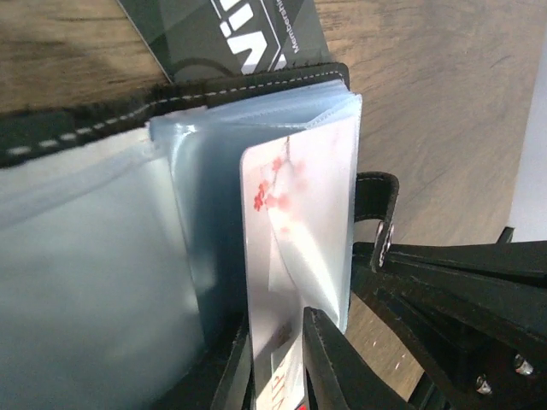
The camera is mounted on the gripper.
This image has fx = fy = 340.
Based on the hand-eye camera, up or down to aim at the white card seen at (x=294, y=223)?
up
